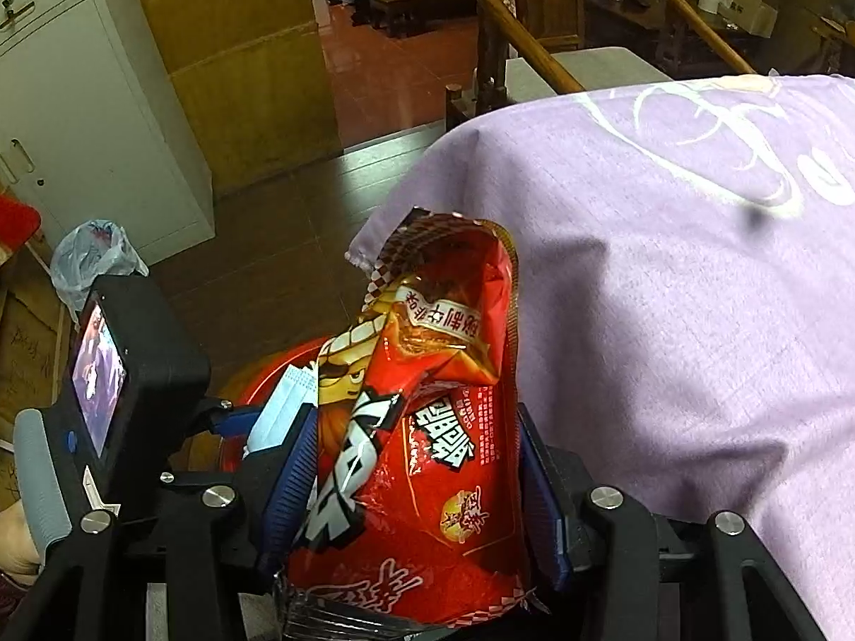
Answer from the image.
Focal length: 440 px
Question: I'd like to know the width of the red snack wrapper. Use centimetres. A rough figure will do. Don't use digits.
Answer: five centimetres

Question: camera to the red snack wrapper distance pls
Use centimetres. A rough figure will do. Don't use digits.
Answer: nine centimetres

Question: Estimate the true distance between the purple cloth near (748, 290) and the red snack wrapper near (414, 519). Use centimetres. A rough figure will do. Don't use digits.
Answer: fifteen centimetres

